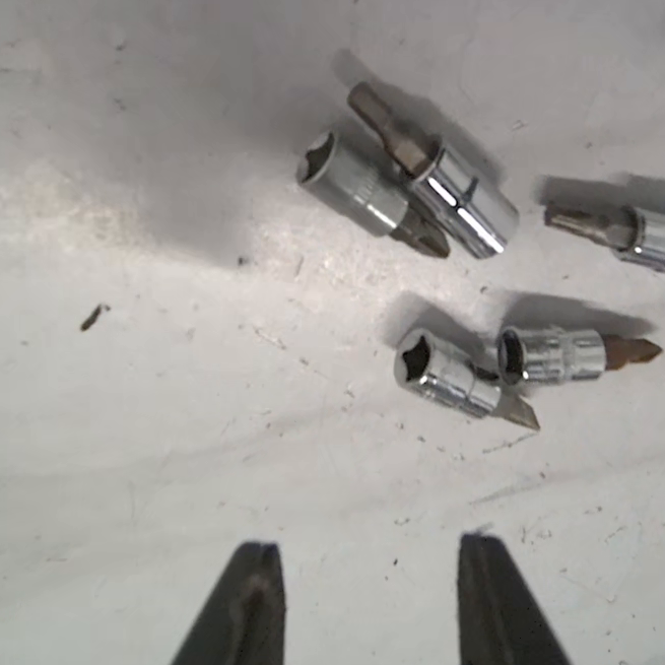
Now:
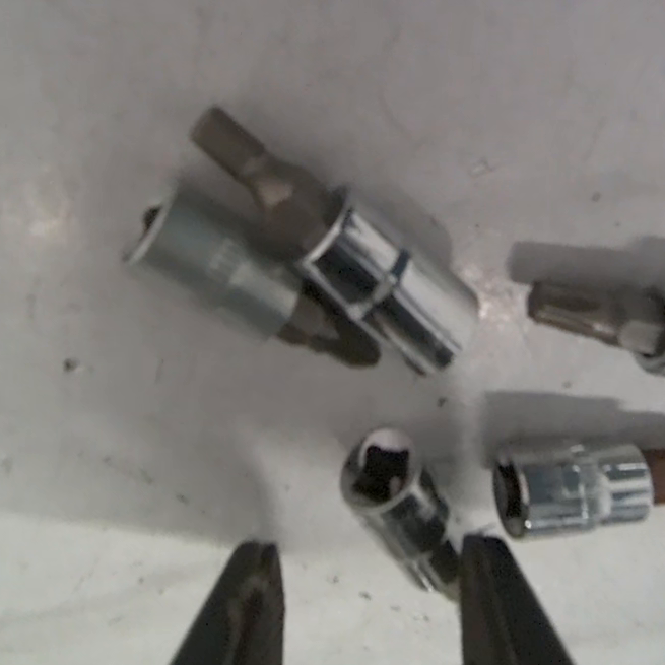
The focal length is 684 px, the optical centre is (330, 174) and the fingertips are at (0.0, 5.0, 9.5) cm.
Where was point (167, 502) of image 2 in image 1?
[293, 364]
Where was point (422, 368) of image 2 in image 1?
[479, 256]
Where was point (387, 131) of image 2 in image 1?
[461, 100]
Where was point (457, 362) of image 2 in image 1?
[500, 254]
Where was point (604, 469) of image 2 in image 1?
[576, 343]
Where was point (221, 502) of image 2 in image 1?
[330, 364]
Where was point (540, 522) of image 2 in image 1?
[533, 375]
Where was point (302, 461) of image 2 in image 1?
[387, 332]
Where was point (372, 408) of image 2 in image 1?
[438, 291]
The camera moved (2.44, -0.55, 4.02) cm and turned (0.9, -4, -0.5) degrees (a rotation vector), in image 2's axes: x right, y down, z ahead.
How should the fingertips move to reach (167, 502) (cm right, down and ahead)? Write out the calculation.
Match in image 1: (293, 364)
Lens distortion: small
Corrected for the turn = (293, 364) rotated by (-0.9, 4, 0.5) degrees = (339, 375)
Shift in x = 339 - 167 = 172 px
Pixels from centre = 339 - 330 = 9 px
Depth = (focal length · move right - pixels from centre · move ahead) / shift = (684 · 2.44 - 9 · 4.02) / 172 = (1668.96 - 36.18) / 172 = 1632.78 / 172 = 9.5 cm
Right of the camera ≈ -2.3 cm
Down from the camera ≈ 4.3 cm
Offset = (right, down, depth) - fingertips = (-2.3, 4.3, 9.5) - (0.0, 5.0, 9.5) = (-2.3, -0.7, 0.0) cm
Between the fingers? maybe
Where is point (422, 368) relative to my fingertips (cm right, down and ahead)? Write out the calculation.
Match in image 1: (479, 256)
Lens distortion: small
Corrected for the turn = (479, 256) rotated by (-0.9, 4, 0.5) degrees = (529, 270)
Shift in x = 529 - 422 = 107 px
Pixels from centre = 529 - 330 = 199 px
Depth = (focal length · move right - pixels from centre · move ahead) / shift = (684 · 2.44 - 199 · 4.02) / 107 = (1668.96 - 799.98) / 107 = 868.98 / 107 = 8.1 cm
Right of the camera = (x - centre x) · depth / focal length = (422 - 330) · 8.1 / 684 = 1.1 cm
Down from the camera = (y - centre y) · depth / focal length = (368 - 174) · 8.1 / 684 = 2.3 cm
Offset = (right, down, depth) - fingertips = (1.1, 2.3, 8.1) - (0.0, 5.0, 9.5) = (1.1, -2.7, -1.4) cm
Between the fingers? no
